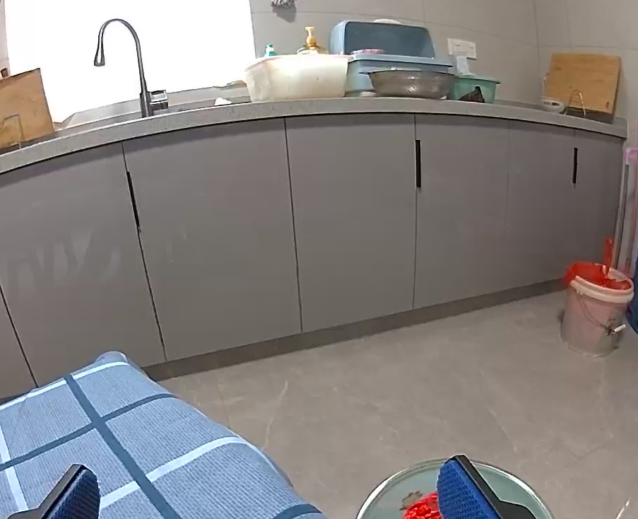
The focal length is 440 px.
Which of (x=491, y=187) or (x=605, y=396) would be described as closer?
(x=605, y=396)

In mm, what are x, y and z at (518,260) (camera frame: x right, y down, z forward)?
(799, -25, 1626)

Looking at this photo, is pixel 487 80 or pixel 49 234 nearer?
pixel 49 234

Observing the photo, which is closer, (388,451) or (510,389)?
(388,451)

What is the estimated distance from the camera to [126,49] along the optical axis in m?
1.439

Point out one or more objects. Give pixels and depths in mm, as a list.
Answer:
- blue checked cloth (143,517): 268 mm

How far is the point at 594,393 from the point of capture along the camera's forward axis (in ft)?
3.734

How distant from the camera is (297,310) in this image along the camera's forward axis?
4.406ft

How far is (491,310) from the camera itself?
165.5 cm

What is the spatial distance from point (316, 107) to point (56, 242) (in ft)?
2.581

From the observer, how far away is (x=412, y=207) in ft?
4.506

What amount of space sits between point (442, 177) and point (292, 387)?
818 mm

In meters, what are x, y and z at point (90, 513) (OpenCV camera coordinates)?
(-0.057, 0.062, 0.085)

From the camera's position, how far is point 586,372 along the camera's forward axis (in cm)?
124.4

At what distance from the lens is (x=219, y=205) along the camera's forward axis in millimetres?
1156

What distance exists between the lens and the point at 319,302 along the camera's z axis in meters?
1.362

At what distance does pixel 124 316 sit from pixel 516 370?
1212mm

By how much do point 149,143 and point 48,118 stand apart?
0.579 meters
